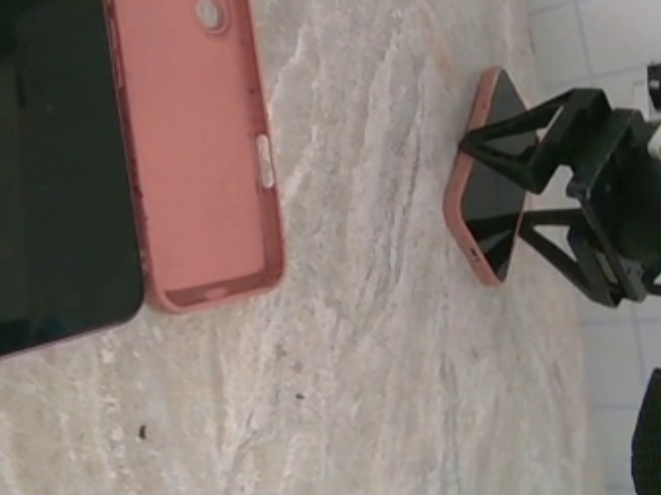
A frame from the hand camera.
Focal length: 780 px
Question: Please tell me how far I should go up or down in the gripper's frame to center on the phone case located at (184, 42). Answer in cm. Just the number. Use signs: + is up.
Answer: -3.0

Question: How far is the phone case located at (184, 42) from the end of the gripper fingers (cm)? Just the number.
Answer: 22.5

